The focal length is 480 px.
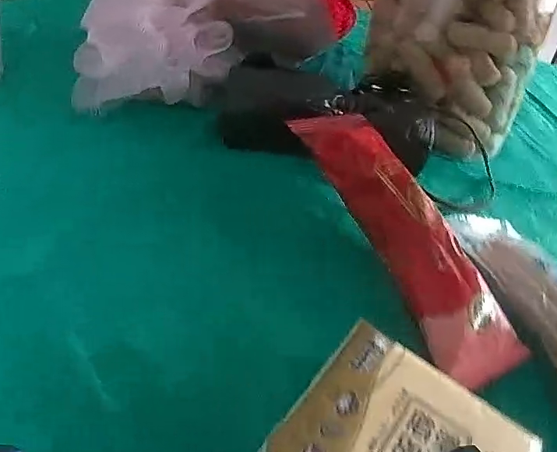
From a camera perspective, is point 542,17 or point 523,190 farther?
point 523,190

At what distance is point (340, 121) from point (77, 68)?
0.137 m

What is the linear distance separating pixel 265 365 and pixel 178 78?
152mm

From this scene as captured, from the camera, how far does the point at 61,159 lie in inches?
8.22

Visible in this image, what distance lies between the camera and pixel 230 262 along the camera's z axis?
17.8 centimetres

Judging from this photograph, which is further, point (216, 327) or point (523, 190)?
point (523, 190)

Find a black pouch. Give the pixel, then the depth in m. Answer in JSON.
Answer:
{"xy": [272, 108], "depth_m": 0.218}

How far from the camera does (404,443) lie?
109 millimetres

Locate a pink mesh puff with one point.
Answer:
(156, 40)

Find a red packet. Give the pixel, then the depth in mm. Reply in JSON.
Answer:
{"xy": [413, 243], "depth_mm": 172}

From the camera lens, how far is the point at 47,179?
0.197 metres

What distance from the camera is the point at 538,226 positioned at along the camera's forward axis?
0.242m

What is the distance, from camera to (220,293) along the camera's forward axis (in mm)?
166

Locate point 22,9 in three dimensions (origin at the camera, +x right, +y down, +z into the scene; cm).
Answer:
(-23.5, -22.0, 38.3)

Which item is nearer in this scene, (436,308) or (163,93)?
(436,308)

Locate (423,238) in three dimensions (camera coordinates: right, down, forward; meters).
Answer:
(0.053, 0.003, 0.170)

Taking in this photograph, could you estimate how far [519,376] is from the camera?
16.0 cm

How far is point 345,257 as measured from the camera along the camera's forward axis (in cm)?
19.1

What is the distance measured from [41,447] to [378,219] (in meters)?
0.142

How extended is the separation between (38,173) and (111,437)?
132 mm
